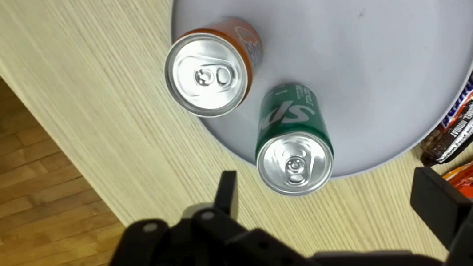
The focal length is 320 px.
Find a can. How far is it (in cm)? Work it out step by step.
Location: (293, 150)
Edge pixels: (257, 139), (329, 139)
Size in the image = 329 - 257 = 72 px
True size ≈ 5.0 cm
Distance from the camera = focal length · true size / size in the image = 320 · 5.0 / 72 = 22.2 cm
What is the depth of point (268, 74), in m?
0.305
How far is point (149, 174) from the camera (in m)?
0.362
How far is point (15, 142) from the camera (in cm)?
117.7
